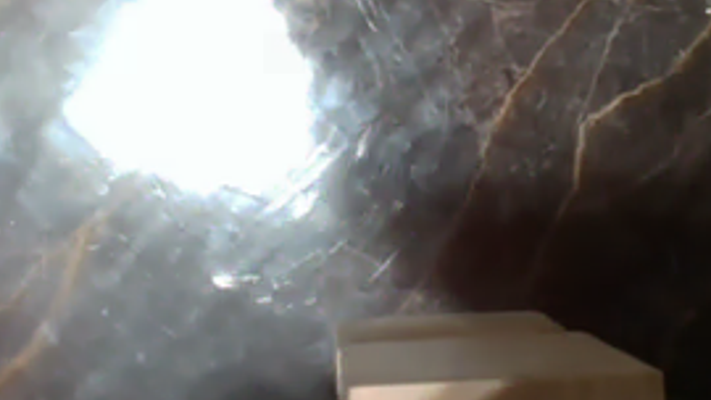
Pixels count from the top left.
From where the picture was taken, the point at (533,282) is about 0.296m away.
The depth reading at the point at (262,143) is 0.292m.
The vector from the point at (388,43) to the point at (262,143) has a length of 0.040m.
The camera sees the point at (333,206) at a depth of 0.293m.
